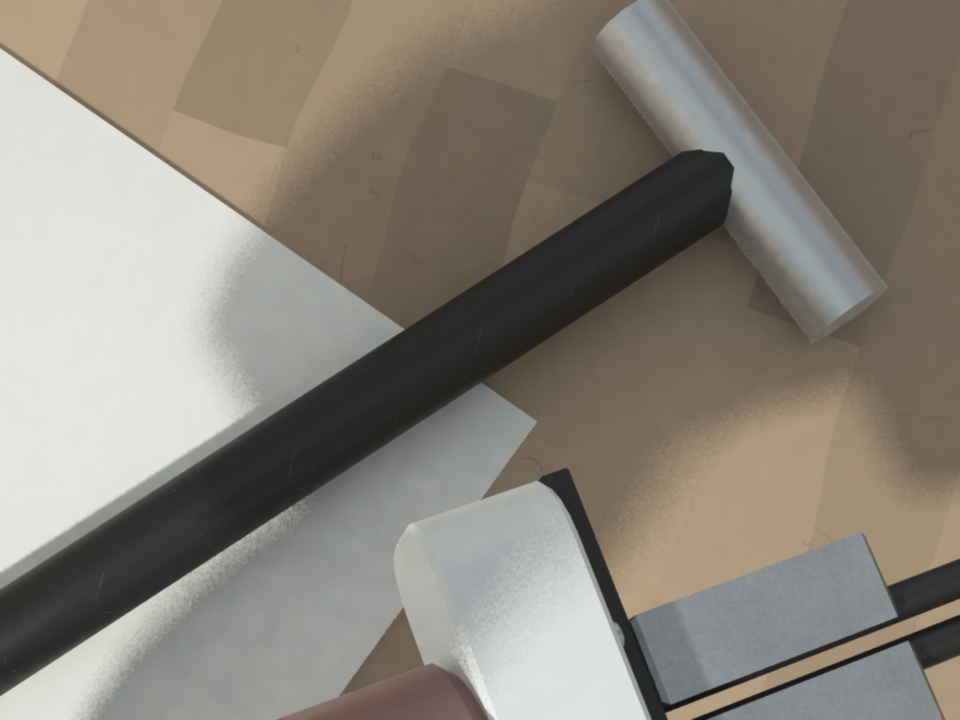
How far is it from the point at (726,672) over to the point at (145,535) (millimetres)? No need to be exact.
201 mm.
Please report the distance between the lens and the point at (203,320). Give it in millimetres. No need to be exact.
499 mm.
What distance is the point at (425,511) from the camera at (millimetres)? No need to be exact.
486 mm.
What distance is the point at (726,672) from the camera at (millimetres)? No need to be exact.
309 mm.
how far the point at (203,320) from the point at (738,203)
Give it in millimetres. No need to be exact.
160 mm.
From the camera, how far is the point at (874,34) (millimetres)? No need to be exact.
526 mm.
